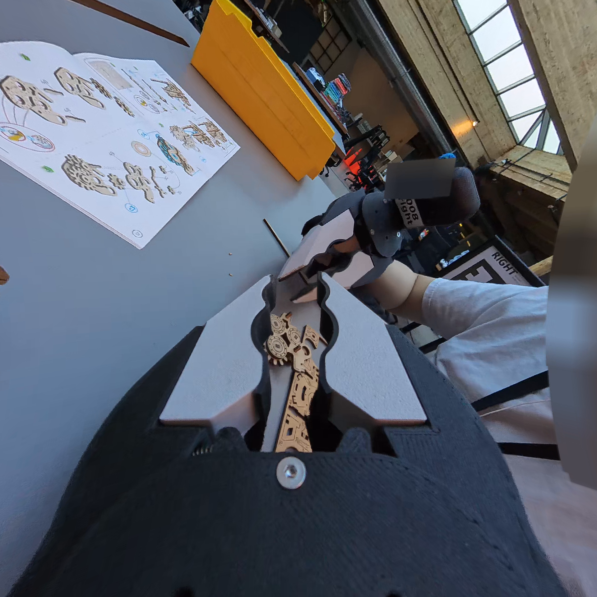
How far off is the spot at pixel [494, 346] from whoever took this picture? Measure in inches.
13.3

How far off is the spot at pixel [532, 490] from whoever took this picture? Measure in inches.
9.2

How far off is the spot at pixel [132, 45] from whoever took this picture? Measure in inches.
12.2

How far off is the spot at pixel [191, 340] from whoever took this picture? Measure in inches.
3.5

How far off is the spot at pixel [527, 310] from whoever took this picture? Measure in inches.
13.3

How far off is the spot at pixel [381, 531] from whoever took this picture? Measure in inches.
1.7

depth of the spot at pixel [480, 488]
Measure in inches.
2.0

